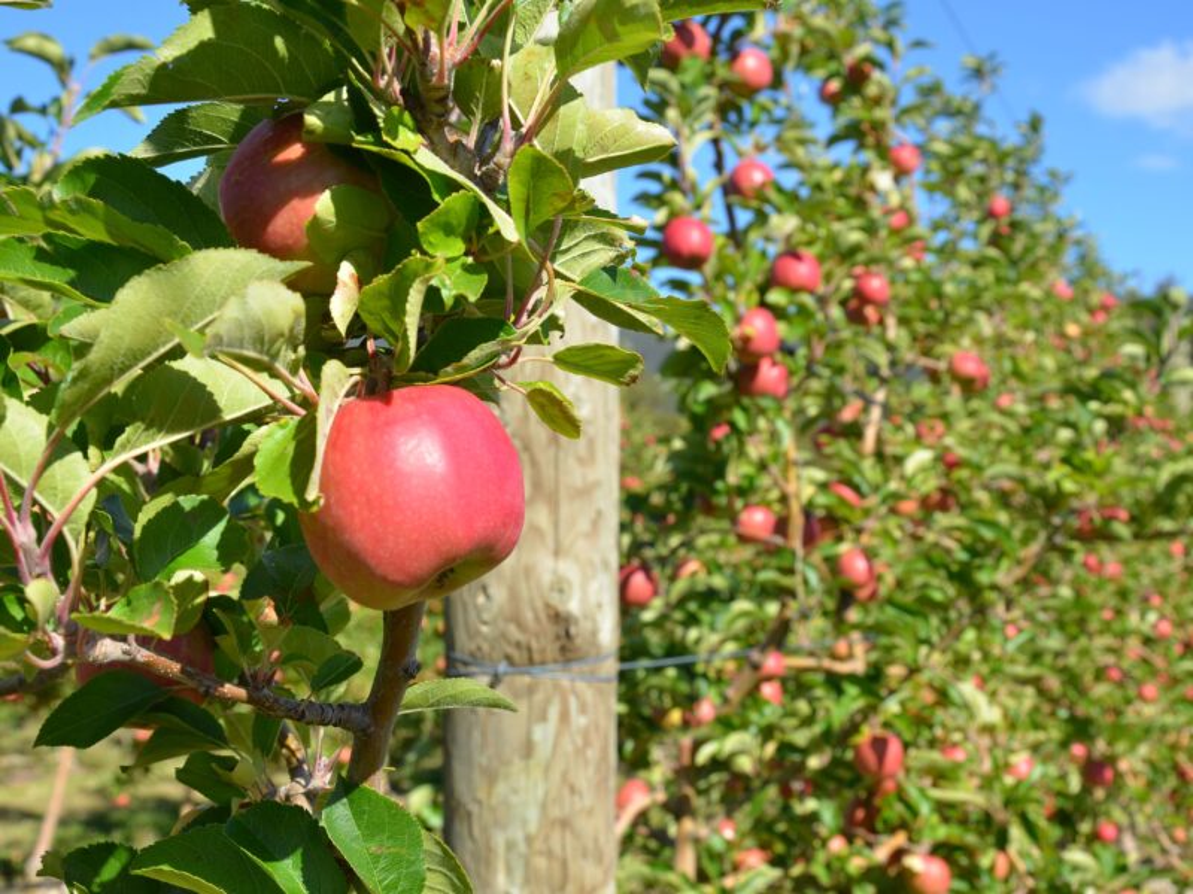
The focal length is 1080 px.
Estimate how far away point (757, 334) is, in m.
2.176
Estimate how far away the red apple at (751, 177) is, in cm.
248.2
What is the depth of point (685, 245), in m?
2.238
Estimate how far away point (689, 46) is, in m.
2.416
